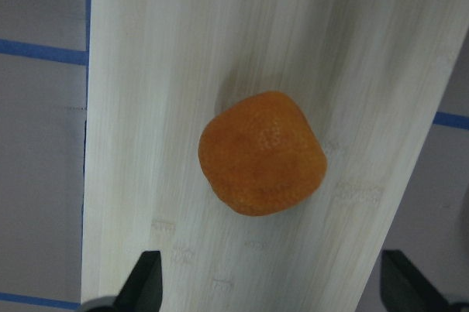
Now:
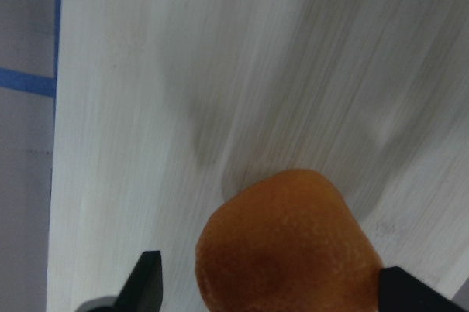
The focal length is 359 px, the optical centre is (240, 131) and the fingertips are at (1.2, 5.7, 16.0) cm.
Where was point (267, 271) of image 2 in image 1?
[243, 144]
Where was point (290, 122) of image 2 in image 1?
[249, 64]
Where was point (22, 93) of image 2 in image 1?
[63, 64]
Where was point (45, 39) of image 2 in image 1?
[79, 23]
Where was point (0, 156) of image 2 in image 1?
[48, 114]
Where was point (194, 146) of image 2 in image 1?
[184, 88]
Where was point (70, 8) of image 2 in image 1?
out of view
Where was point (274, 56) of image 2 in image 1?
[231, 17]
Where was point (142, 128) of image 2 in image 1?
[147, 78]
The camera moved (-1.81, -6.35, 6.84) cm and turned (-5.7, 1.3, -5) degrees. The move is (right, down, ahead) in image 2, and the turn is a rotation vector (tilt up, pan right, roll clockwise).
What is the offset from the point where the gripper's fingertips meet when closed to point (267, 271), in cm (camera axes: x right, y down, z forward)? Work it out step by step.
Same point in image 1: (243, 144)
Lens distortion: small
Corrected for the turn = (243, 144) rotated by (5.7, -1.3, 5) degrees = (235, 108)
Disparity in y = 108 - 271 = -163 px
Pixels from centre = 108 - 131 = -23 px
Depth = (focal length * move down - pixels from centre * move ahead) / disparity = (359 * (-6.35) - (-23) * 6.84) / (-163) = (-2279.65 - (-157.32)) / (-163) = -2122.33 / (-163) = 13.0 cm
Right of the camera = (x - centre x) * depth / focal length = (267 - 240) * 13.0 / 359 = 1.0 cm
Down from the camera = (y - centre y) * depth / focal length = (271 - 131) * 13.0 / 359 = 5.1 cm
Offset = (right, down, depth) - fingertips = (1.0, 5.1, 13.0) - (1.2, 5.7, 16.0) = (-0.2, -0.6, -3.0) cm
Between the fingers? maybe
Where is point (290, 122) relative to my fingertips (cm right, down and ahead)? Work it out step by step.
Same point in image 1: (249, 64)
Lens distortion: small
Corrected for the turn = (249, 64) rotated by (5.7, -1.3, 5) degrees = (248, 27)
Disparity in y = 27 - 122 = -95 px
Pixels from centre = 27 - 131 = -104 px
Depth = (focal length * move down - pixels from centre * move ahead) / disparity = (359 * (-6.35) - (-104) * 6.84) / (-95) = (-2279.65 - (-711.36)) / (-95) = -1568.29 / (-95) = 16.5 cm
Right of the camera = (x - centre x) * depth / focal length = (290 - 240) * 16.5 / 359 = 2.3 cm
Down from the camera = (y - centre y) * depth / focal length = (122 - 131) * 16.5 / 359 = -0.4 cm
Offset = (right, down, depth) - fingertips = (2.3, -0.4, 16.5) - (1.2, 5.7, 16.0) = (1.1, -6.1, 0.5) cm
Between the fingers? no
